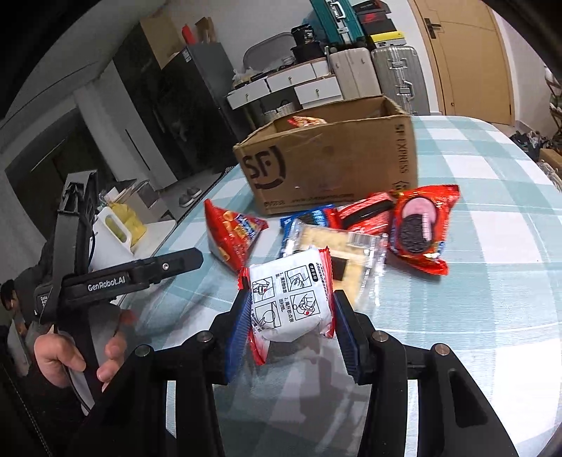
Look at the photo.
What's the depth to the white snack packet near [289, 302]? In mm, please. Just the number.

103

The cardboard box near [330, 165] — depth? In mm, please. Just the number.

210

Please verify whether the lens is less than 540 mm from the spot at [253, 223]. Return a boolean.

True

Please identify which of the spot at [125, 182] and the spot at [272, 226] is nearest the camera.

spot at [272, 226]

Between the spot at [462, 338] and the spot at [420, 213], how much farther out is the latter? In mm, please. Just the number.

41

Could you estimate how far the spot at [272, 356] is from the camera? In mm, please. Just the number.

152

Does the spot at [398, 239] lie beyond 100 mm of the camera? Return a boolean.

True

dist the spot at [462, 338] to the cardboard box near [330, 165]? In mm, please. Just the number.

198

